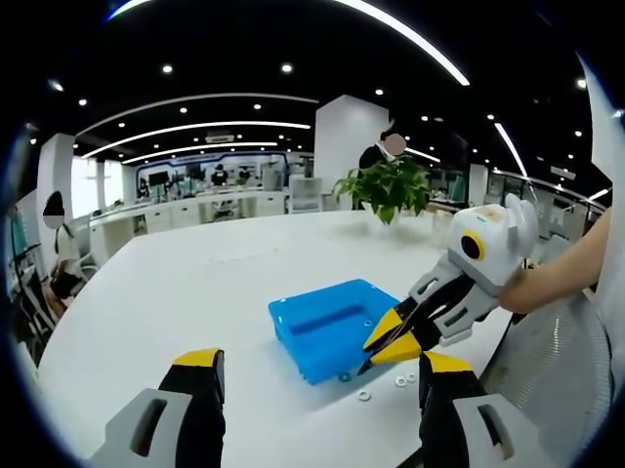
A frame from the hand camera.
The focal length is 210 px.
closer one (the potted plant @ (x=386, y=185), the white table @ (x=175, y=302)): The white table.
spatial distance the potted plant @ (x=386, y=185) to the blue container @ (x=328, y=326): 55.0 centimeters.
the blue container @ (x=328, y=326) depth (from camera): 30.7 centimeters.
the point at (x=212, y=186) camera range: 437.5 centimeters.
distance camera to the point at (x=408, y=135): 391.4 centimeters.
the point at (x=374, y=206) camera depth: 74.4 centimeters.
